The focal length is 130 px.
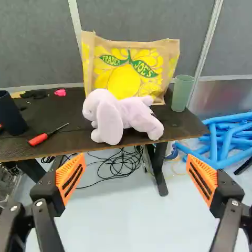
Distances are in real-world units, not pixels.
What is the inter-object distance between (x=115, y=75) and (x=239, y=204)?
2.248ft

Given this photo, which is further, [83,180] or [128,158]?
[128,158]

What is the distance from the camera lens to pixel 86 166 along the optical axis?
1172 mm

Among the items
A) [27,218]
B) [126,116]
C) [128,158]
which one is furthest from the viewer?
[128,158]

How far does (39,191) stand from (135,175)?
104.2cm

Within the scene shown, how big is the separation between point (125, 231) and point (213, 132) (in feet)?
3.72

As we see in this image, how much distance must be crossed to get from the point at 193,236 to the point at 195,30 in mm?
1342

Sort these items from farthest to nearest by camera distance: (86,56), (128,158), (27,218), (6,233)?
(128,158)
(86,56)
(27,218)
(6,233)

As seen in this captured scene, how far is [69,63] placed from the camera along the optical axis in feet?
2.90

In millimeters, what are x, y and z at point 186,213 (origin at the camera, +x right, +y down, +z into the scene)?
(424, 613, 823)

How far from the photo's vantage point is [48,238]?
0.08 meters

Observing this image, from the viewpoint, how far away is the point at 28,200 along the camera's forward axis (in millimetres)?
954

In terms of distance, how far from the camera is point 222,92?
3.649 feet

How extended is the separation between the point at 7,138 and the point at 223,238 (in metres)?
0.73

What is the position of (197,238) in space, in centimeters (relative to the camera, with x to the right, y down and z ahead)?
(44.1, 69.8, 71.2)

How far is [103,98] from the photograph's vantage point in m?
0.41

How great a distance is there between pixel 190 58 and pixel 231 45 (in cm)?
30.9

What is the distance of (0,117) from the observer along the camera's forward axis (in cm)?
50.1

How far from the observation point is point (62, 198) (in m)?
0.12

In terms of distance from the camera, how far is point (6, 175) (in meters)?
0.88

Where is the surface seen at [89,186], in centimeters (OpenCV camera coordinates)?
(-29.2, 48.7, 101.6)

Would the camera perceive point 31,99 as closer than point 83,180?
Yes
